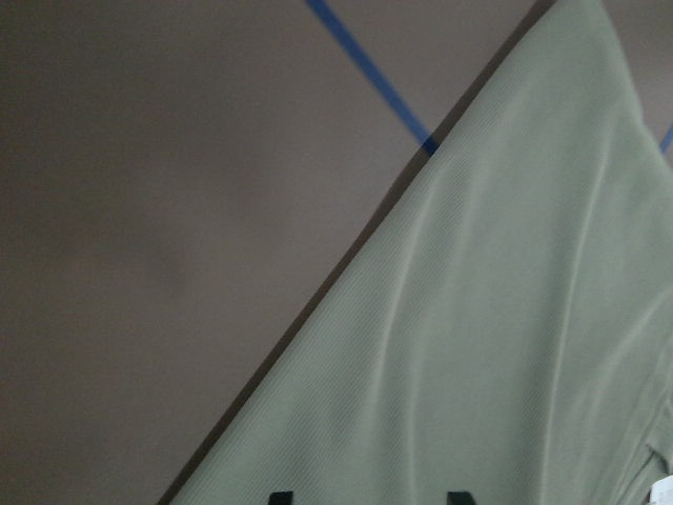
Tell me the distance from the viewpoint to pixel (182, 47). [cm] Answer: Roughly 24 centimetres.
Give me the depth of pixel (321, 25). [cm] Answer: Roughly 28 centimetres.
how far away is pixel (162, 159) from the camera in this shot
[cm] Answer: Roughly 24 centimetres.
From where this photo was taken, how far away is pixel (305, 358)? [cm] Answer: Roughly 28 centimetres.
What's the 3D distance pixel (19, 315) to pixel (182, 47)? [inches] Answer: Roughly 6 inches.
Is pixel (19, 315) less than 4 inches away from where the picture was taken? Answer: No.
